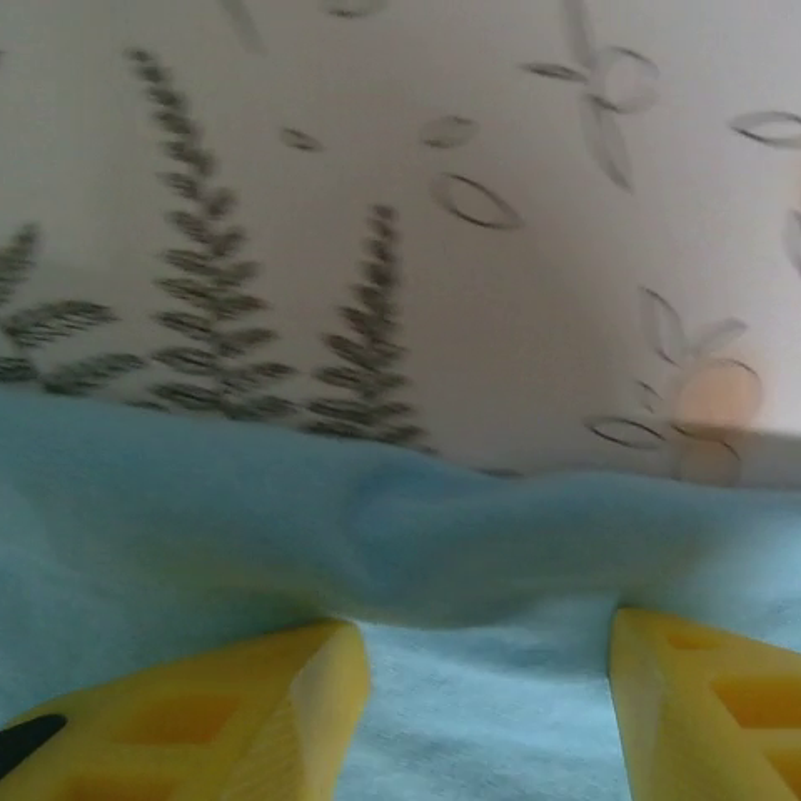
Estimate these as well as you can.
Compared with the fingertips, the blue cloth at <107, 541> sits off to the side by 1.7 inches left.
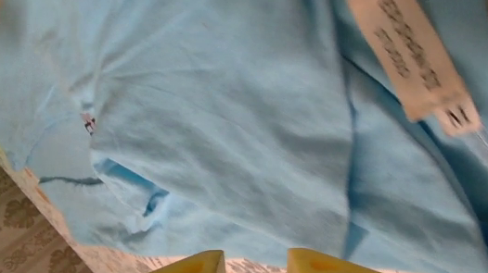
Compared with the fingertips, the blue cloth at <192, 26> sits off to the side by 0.9 inches left.
